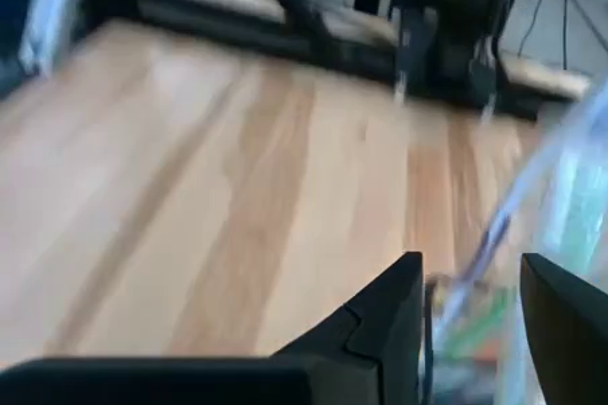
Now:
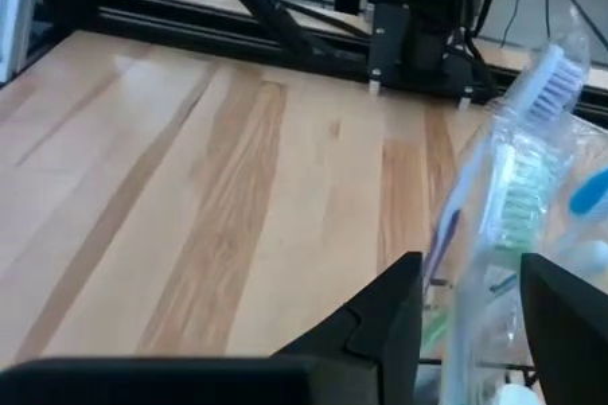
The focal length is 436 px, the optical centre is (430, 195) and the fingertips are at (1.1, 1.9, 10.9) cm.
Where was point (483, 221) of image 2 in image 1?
[543, 231]
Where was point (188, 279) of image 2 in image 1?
[221, 271]
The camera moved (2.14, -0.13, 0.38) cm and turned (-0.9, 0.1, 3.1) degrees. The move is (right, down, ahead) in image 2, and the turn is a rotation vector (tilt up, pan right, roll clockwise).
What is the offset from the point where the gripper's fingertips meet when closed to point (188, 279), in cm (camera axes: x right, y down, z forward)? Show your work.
Match in image 1: (221, 271)
Lens distortion: small
With the camera's turn undone = (221, 271) rotated by (0.9, -0.1, -3.1) degrees = (225, 275)
Shift in x = 225 - 188 = 37 px
Pixels from centre = 225 - 430 = -205 px
Depth = (focal length * move right - pixels from centre * move ahead) / shift = (436 * 2.14 - (-205) * 0.38) / 37 = (933.04 - (-77.9)) / 37 = 1010.94 / 37 = 27.3 cm
Right of the camera = (x - centre x) * depth / focal length = (188 - 430) * 27.3 / 436 = -15.2 cm
Down from the camera = (y - centre y) * depth / focal length = (279 - 195) * 27.3 / 436 = 5.3 cm
From the fingertips = (right, down, depth) - fingertips = (-15.2, 5.3, 27.3) - (1.1, 1.9, 10.9) = (-16.3, 3.4, 16.4) cm
Would the fingertips close on that exact spot? no
